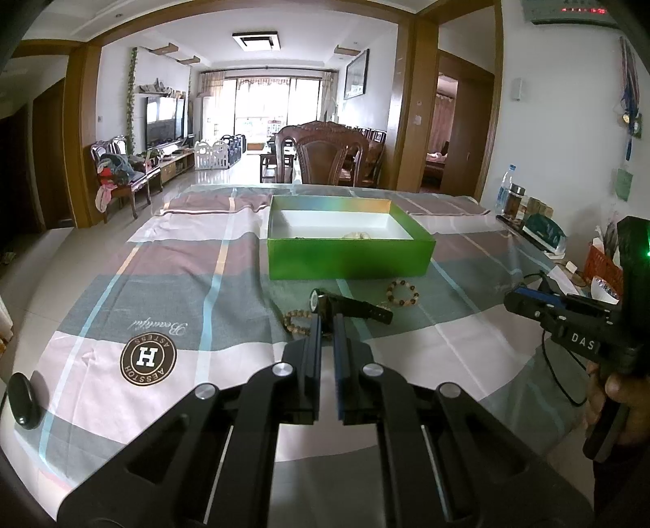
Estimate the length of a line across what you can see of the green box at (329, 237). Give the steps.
Actual size ≈ 31.1 cm
Endpoints: (267, 237), (432, 237)
Apparent size = 432 − 267 = 165 px
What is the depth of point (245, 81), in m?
4.53
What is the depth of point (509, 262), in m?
0.51
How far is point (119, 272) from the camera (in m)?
0.34
